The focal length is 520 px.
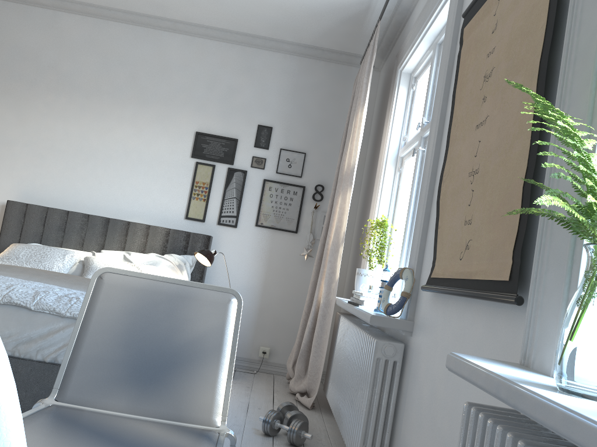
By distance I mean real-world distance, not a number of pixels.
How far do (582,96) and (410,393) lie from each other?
132 cm

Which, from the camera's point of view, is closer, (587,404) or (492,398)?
(587,404)

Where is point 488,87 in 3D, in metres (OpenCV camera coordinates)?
(0.61, -0.47, 1.67)

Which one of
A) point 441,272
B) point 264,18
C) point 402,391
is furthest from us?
point 264,18

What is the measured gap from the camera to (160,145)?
445cm

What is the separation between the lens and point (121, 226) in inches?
166

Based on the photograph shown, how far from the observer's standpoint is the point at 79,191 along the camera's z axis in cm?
439

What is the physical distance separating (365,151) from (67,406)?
3.62m

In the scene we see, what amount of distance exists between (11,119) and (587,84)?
4542mm

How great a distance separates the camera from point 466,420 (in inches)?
45.1

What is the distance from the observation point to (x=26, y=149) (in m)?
4.39

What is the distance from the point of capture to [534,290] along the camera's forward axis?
3.90 feet

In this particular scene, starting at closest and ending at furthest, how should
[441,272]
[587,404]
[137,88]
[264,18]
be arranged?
1. [587,404]
2. [441,272]
3. [264,18]
4. [137,88]

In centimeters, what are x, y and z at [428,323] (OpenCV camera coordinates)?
(50, 35, 198)

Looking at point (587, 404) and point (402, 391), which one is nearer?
point (587, 404)

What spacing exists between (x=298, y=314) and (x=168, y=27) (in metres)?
2.72

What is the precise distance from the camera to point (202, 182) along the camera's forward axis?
443 centimetres

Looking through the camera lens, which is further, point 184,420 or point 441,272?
point 441,272

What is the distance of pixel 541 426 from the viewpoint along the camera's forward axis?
3.38ft

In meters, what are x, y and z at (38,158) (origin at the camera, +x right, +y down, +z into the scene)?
(-2.21, -0.64, 4.39)

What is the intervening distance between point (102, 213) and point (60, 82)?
3.92ft

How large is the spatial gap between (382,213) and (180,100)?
2.14m

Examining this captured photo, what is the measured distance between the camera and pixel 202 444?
3.83ft
